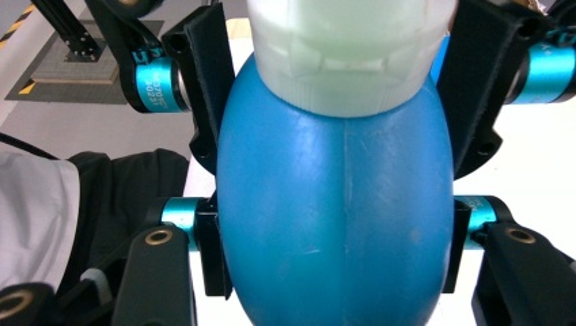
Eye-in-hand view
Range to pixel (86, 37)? 183.1 cm
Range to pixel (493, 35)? 6.5 cm
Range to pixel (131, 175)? 42.0 cm
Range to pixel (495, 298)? 6.5 cm
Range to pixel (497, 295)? 6.4 cm
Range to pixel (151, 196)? 40.5 cm
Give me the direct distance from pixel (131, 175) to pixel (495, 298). 44.6 cm
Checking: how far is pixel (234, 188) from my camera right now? 6.1 cm
